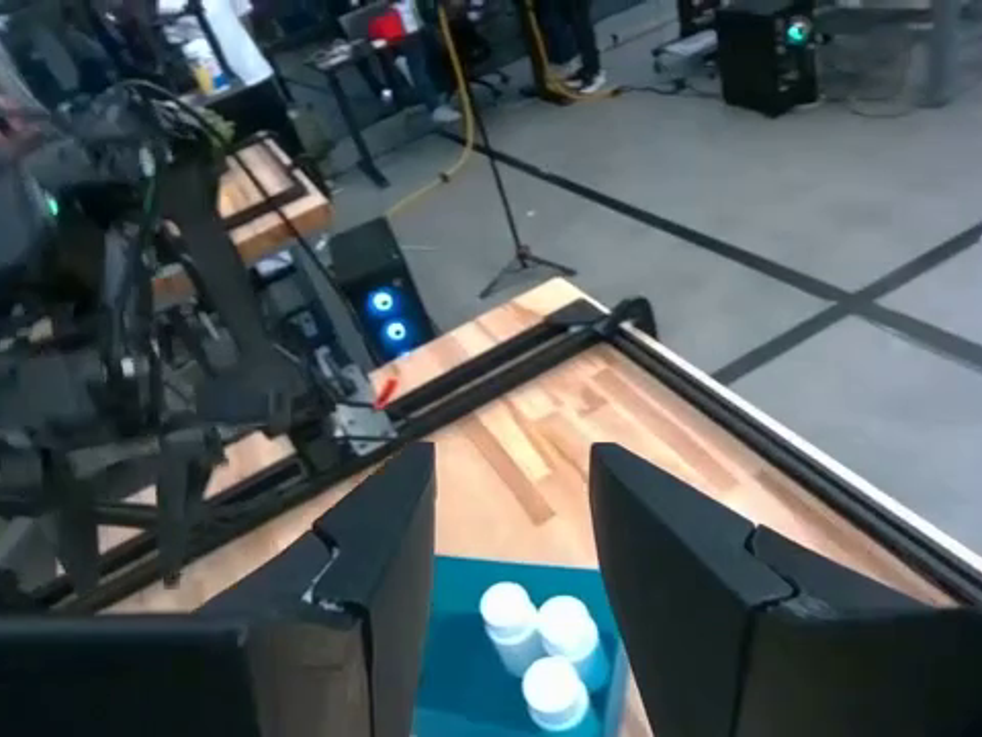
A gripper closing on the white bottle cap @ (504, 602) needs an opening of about 1.5 in.
